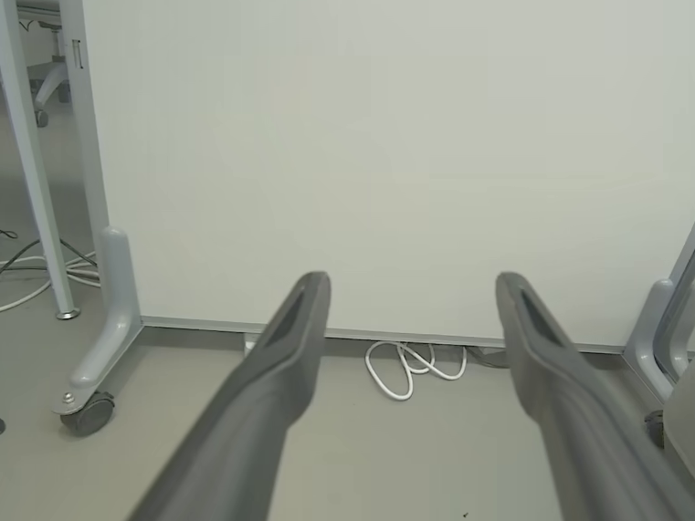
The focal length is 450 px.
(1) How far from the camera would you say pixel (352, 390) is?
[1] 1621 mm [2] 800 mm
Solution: 2
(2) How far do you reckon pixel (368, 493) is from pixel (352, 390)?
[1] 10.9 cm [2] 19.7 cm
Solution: 2
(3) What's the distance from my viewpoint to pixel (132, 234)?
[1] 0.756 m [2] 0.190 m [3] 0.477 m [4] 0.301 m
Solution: 1
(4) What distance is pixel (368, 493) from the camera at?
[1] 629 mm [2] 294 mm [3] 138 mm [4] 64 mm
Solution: 1
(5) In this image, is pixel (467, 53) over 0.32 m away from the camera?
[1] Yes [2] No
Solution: 1
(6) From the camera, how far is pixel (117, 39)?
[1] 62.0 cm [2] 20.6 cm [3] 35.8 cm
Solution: 1
